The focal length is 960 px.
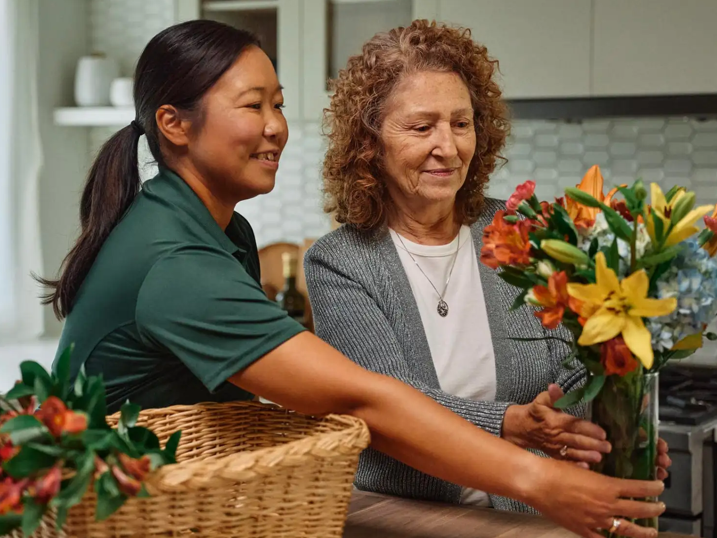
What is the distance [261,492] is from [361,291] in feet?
2.24

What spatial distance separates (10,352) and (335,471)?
2.89 metres

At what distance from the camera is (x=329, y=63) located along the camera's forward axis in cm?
327

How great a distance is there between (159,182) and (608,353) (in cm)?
66

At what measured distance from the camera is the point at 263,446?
1.34m

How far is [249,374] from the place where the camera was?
45.5 inches

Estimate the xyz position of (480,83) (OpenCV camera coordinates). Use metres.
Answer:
(0.23, -0.35, 1.80)

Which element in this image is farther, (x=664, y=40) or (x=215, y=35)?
(x=664, y=40)

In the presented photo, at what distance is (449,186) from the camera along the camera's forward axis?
5.63 feet

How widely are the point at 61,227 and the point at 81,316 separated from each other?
116 inches

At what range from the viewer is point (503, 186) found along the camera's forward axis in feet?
11.0

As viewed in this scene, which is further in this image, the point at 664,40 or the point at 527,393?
the point at 664,40

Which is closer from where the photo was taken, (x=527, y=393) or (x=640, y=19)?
(x=527, y=393)

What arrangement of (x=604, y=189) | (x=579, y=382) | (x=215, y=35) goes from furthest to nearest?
(x=604, y=189), (x=579, y=382), (x=215, y=35)

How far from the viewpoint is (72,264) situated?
133 cm

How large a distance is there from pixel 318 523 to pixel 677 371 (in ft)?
7.33

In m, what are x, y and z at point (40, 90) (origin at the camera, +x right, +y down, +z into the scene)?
(-1.29, -0.73, 3.91)

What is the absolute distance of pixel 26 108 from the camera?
3.81m

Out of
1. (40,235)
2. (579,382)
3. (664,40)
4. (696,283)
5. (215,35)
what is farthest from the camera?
(40,235)

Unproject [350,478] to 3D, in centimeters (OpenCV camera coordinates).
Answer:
(-1, 25, 113)

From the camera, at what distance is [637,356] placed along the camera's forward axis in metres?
1.01

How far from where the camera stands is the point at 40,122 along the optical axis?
12.9ft

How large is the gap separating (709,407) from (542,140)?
1.16 meters
